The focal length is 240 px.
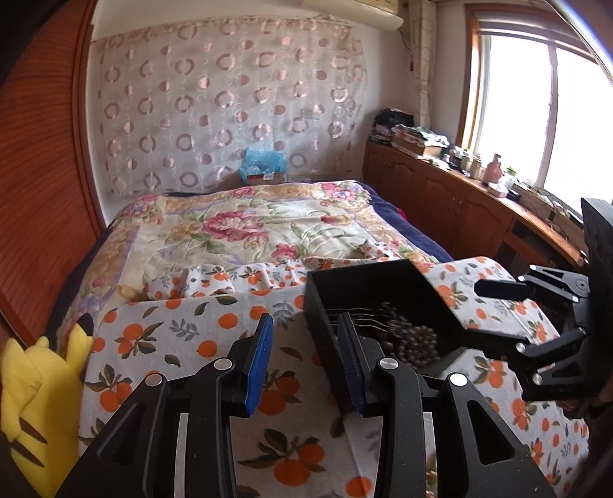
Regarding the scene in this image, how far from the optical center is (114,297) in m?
0.502

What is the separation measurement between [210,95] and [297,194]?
3.682ft

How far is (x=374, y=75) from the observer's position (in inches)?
62.50

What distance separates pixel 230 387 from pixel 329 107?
6.926 ft

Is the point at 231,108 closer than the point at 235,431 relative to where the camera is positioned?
No

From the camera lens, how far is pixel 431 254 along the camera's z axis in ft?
2.907

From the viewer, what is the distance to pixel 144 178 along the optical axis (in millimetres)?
1522

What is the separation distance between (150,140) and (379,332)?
200.4cm

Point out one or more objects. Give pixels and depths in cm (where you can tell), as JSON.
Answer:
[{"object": "yellow plush toy", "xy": [30, 402]}, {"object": "flowered quilt", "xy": [245, 229], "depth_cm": 93.7}]

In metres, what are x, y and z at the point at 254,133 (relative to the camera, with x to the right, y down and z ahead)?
(-0.420, -1.040, 1.687)

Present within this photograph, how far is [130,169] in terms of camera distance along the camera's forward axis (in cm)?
142.0

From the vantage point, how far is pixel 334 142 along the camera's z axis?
6.175 feet

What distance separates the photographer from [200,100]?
134.6 centimetres

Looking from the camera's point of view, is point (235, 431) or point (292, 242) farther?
point (292, 242)

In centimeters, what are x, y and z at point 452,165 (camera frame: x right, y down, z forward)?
(109.4, -71.3, 141.5)

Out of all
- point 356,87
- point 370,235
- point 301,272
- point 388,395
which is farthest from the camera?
point 356,87

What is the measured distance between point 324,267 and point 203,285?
363 millimetres

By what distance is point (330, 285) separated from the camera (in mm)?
239
